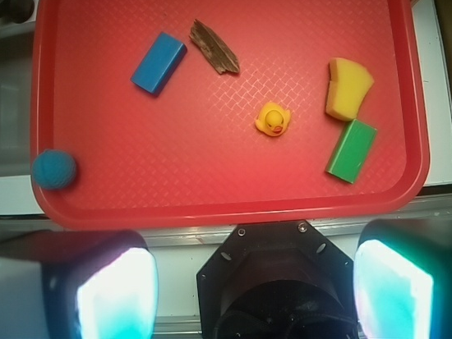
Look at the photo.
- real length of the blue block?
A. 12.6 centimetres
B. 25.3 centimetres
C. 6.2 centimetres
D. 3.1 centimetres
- C. 6.2 centimetres
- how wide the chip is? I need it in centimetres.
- 2.6 centimetres
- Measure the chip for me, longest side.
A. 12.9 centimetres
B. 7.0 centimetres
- B. 7.0 centimetres
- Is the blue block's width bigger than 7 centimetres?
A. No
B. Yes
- A. No
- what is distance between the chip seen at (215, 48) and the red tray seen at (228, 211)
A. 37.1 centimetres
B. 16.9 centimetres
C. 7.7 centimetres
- B. 16.9 centimetres
